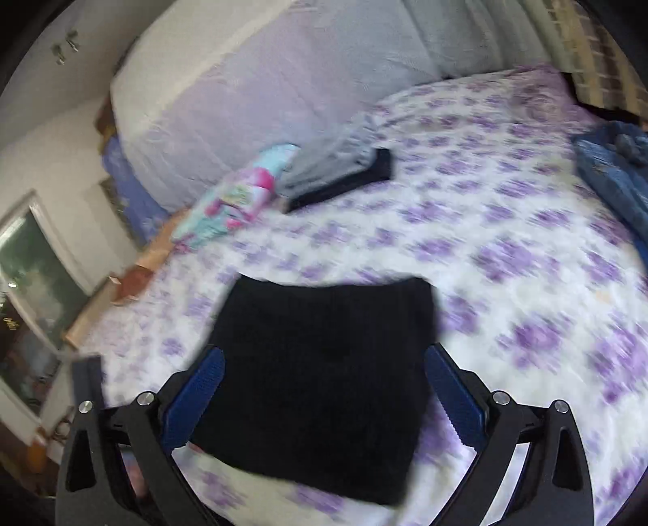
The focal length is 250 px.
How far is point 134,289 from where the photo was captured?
77.2cm

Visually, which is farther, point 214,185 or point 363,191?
point 214,185

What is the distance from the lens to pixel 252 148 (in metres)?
0.917

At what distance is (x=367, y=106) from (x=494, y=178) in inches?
22.09

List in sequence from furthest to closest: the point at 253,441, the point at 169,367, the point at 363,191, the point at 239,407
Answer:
the point at 363,191 > the point at 169,367 > the point at 239,407 > the point at 253,441

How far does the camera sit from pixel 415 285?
0.223 metres

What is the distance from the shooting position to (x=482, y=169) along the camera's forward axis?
36.2cm

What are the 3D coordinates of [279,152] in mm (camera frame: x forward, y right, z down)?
(823, -170, -452)

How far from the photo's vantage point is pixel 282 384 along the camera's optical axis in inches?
8.08

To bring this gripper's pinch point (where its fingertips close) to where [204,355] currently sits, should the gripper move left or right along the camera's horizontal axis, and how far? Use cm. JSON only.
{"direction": "left", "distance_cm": 5.4}

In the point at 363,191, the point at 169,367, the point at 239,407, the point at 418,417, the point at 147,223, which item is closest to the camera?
the point at 418,417

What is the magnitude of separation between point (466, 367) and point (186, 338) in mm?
402

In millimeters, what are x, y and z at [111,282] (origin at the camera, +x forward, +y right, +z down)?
(1303, -1534, 46)

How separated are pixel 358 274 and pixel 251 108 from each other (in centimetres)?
88.7

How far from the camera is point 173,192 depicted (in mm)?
1137

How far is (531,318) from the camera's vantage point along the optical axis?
14.9cm

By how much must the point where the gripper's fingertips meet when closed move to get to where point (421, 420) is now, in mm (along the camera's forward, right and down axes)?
(9, 63, 60)

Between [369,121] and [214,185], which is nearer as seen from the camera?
[369,121]

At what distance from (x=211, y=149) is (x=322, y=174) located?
747 mm

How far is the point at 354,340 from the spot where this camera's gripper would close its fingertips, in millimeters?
81

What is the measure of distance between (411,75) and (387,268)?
70.7 centimetres

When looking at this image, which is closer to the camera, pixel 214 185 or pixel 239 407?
pixel 239 407

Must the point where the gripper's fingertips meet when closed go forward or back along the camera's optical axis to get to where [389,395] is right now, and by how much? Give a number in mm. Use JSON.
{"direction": "forward", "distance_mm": 30}

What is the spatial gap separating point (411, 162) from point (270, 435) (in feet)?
1.896

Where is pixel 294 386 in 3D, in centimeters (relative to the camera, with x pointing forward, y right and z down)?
(19.9, -2.7, 9.5)

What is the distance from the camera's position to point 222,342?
28.3 cm

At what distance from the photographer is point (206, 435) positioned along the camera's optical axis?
194mm
